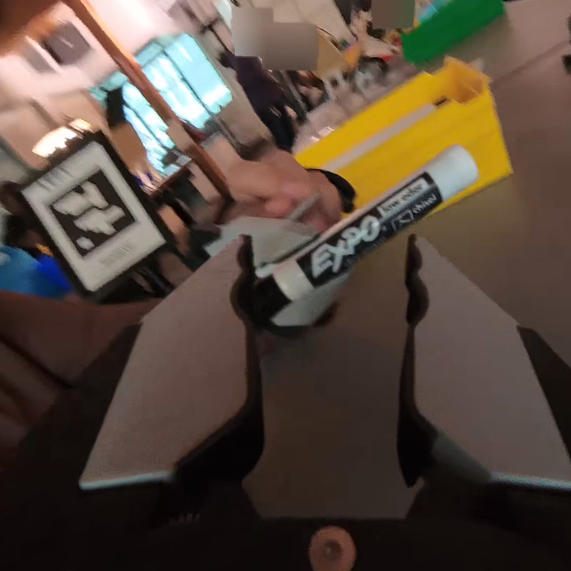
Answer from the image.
The camera's distance to the point at (236,174) is greater than its distance to the point at (550,355) by 6.7 inches.
The point at (29,472) appears at a camera distance of 2.7 inches.
Between the point at (337,466) and the point at (198,494), the one that lies farther from the camera is the point at (337,466).
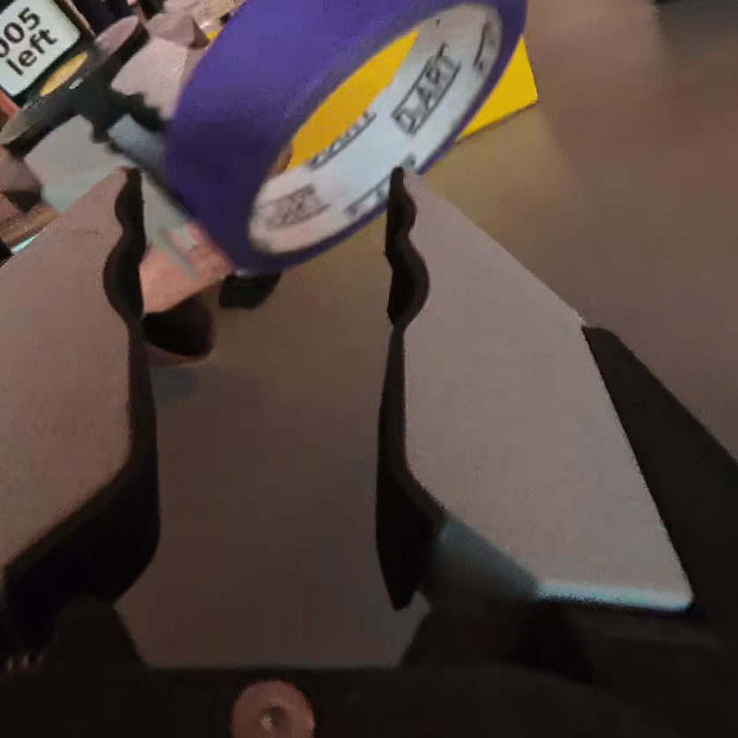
The camera's distance to the point at (535,260) is greater than its distance to the point at (50,61) by 3.2 inches.
The point at (507,623) appears at a camera distance of 2.9 inches.
Between the point at (728,426) and the point at (558,409), the one that lies farther from the camera is the point at (728,426).
